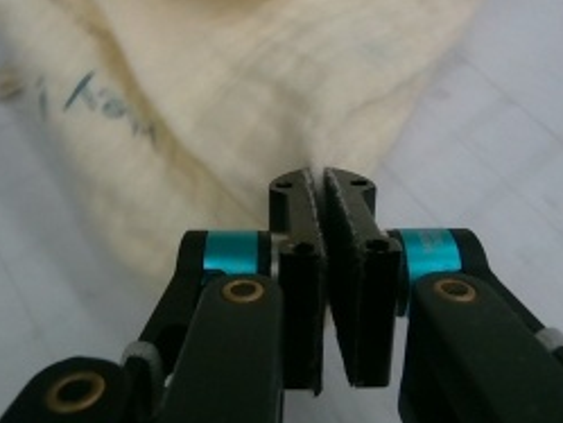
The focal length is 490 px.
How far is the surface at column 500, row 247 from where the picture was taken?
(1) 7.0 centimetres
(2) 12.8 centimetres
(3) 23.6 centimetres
2

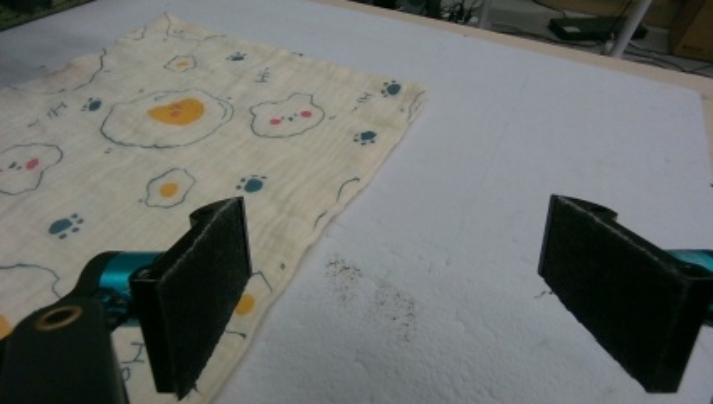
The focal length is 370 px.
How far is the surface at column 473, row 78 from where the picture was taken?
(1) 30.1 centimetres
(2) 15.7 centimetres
1

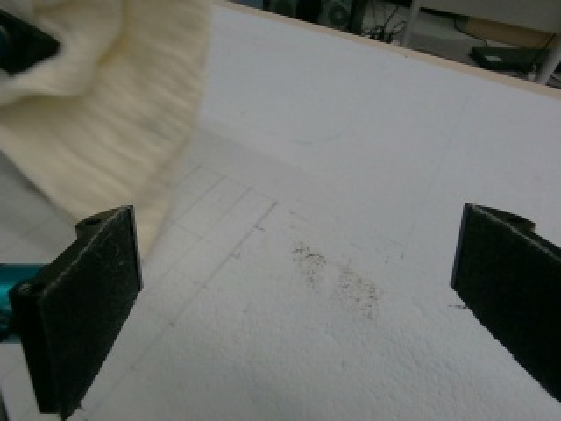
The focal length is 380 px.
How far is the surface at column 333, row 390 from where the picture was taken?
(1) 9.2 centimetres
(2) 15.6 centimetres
2

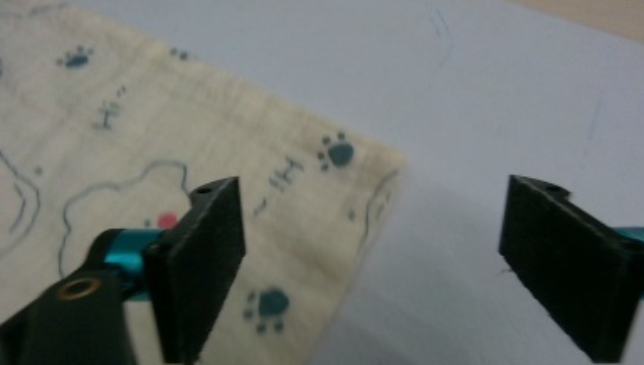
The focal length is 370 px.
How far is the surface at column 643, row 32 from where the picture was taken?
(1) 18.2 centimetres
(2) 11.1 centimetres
1

